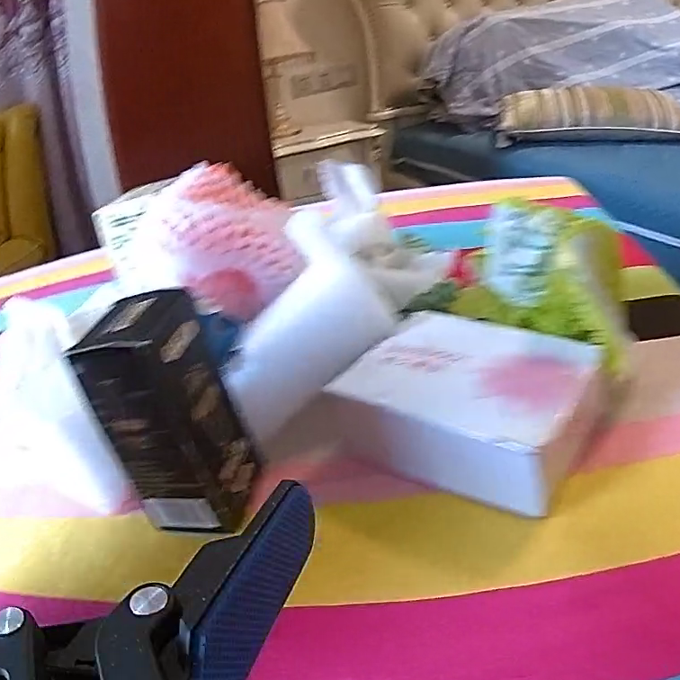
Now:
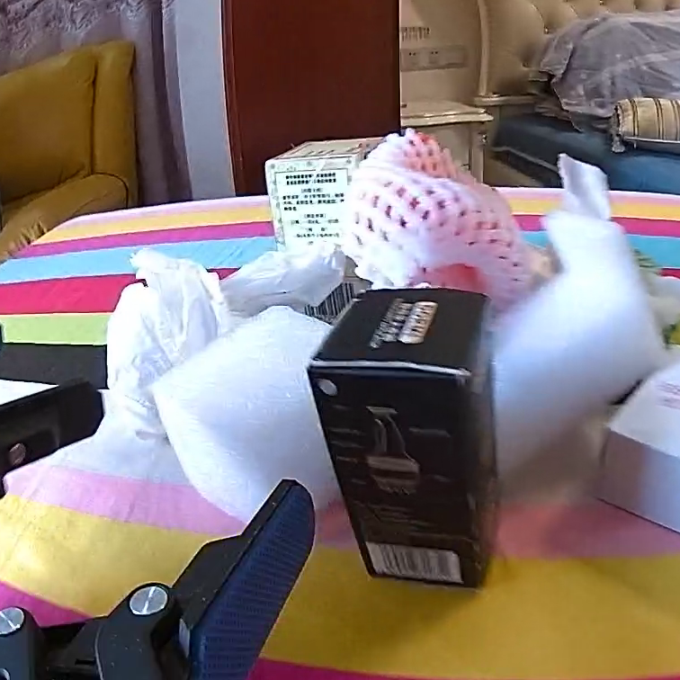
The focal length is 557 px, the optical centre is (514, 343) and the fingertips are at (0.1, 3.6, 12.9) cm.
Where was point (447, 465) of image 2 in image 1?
[159, 420]
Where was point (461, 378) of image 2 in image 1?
[145, 347]
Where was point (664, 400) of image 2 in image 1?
[384, 359]
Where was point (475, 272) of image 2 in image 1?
[242, 275]
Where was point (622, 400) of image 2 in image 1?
[350, 364]
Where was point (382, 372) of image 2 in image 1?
[97, 352]
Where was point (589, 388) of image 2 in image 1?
[323, 357]
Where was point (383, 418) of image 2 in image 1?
[109, 388]
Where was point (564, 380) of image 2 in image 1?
[300, 353]
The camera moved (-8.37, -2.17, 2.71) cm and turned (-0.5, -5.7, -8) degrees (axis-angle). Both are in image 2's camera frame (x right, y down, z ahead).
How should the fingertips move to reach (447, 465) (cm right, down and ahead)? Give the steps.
Match in image 1: (159, 420)
Lens distortion: too large to triangulate
Depth ≈ 13.5 cm
Right of the camera = (x − centre x) × depth / focal length = (447 − 514) × 13.5 / 557 = -1.6 cm
Down from the camera = (y − centre y) × depth / focal length = (465 − 343) × 13.5 / 557 = 3.0 cm
Offset = (right, down, depth) − fingertips = (-1.6, 3.0, 13.5) − (0.1, 3.6, 12.9) = (-1.7, -0.6, 0.6) cm
Would the fingertips close on that exact spot? maybe
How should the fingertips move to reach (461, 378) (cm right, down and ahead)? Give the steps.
Match in image 1: (145, 347)
Lens distortion: too large to triangulate
Depth ≈ 12.3 cm
Right of the camera = (x − centre x) × depth / focal length = (461 − 514) × 12.3 / 557 = -1.2 cm
Down from the camera = (y − centre y) × depth / focal length = (378 − 343) × 12.3 / 557 = 0.8 cm
Offset = (right, down, depth) − fingertips = (-1.2, 0.8, 12.3) − (0.1, 3.6, 12.9) = (-1.3, -2.8, -0.6) cm
Would the fingertips close on that exact spot? no
